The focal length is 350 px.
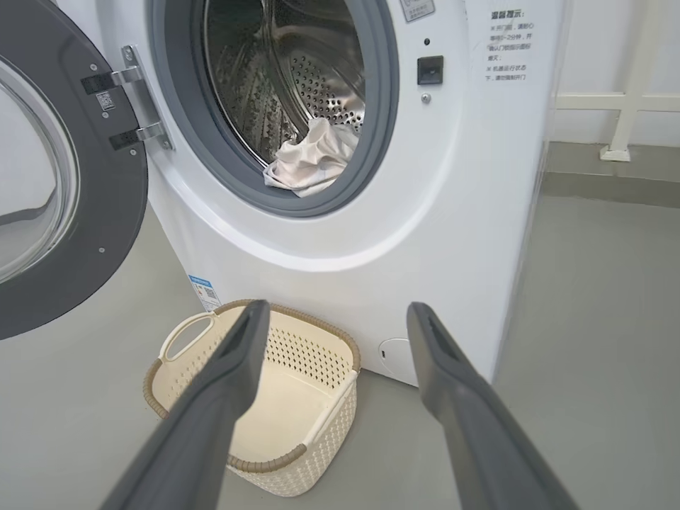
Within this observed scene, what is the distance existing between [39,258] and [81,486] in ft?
1.09

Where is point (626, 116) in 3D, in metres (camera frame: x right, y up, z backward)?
(0.651, 0.315, -0.769)

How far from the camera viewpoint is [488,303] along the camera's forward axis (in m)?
0.35

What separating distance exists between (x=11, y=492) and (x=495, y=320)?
71.2 cm

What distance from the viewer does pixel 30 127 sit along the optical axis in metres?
0.35

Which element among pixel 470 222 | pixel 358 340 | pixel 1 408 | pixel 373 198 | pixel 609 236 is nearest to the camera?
pixel 470 222

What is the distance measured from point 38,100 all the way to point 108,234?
0.572ft

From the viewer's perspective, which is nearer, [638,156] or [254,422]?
[254,422]

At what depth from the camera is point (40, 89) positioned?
34.8 centimetres

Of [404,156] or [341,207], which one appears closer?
[404,156]

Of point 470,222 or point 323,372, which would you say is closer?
point 470,222

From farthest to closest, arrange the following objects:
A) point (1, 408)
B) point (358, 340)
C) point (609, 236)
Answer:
point (609, 236), point (1, 408), point (358, 340)

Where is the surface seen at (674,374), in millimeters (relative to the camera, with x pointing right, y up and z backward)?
(470, -168, -474)

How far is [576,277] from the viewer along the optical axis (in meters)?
0.65

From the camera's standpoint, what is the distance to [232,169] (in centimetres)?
46.3

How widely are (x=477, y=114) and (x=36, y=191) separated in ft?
1.55

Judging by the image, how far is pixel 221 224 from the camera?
51.3cm

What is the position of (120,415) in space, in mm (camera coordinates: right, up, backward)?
(-367, -269, -551)

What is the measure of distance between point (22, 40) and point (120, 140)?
135 mm

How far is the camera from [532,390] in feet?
1.60

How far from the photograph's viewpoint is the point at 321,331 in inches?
19.28

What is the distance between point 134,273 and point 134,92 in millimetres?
629

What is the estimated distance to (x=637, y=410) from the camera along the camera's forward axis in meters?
0.44
